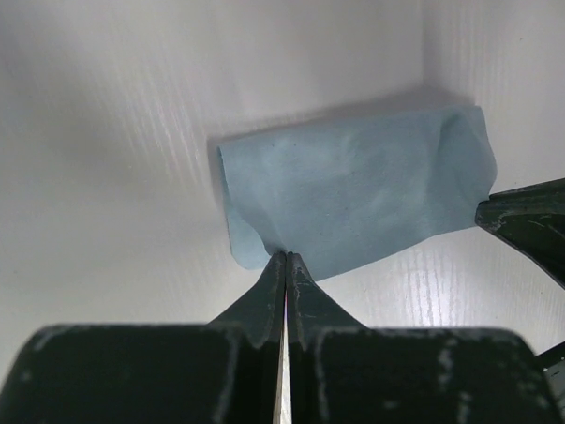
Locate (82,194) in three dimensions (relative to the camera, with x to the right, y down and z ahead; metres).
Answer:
(-0.078, -0.007, 0.143)

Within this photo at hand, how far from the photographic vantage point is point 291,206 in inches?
6.64

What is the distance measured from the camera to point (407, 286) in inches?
8.53

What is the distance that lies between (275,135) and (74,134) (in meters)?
0.077

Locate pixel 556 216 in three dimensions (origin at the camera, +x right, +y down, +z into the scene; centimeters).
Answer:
(10.1, 0.2, 13.2)

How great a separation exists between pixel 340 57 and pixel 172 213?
0.323ft

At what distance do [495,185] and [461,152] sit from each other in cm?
4.9

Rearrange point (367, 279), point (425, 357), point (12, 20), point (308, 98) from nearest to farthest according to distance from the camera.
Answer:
point (425, 357)
point (12, 20)
point (308, 98)
point (367, 279)

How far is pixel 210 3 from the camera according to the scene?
137 mm

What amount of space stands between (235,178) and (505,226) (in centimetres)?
11.8

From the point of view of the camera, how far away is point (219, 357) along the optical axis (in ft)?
0.108

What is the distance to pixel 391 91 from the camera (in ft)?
0.563

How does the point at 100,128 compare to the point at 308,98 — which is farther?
the point at 308,98

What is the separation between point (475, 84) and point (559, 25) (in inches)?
2.32

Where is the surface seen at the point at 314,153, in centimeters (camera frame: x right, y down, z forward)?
(1.4, -2.7, 16.5)

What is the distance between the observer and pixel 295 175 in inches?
6.51

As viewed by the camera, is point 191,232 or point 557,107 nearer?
point 191,232

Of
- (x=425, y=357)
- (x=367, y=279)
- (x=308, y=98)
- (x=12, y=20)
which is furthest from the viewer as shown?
(x=367, y=279)

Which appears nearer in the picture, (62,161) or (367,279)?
(62,161)

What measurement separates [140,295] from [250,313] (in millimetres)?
97

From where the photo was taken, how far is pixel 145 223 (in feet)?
0.507

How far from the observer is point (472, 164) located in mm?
183

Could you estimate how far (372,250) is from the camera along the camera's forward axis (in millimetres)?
195
